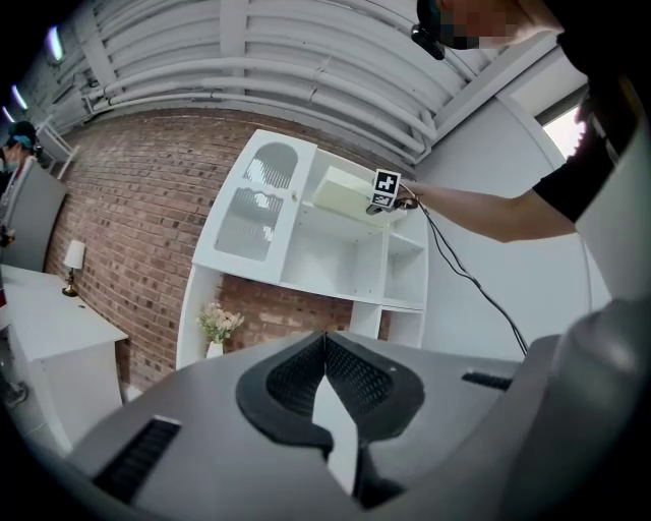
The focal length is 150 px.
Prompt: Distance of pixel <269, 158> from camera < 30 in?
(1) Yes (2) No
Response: 1

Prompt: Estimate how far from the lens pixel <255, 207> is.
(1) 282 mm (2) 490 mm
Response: 2

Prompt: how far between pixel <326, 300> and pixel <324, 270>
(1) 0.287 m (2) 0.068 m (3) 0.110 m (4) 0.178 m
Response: 4

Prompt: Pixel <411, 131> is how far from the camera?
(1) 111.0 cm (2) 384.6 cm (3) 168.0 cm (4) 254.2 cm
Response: 1

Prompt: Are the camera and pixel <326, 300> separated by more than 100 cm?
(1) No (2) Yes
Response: 1

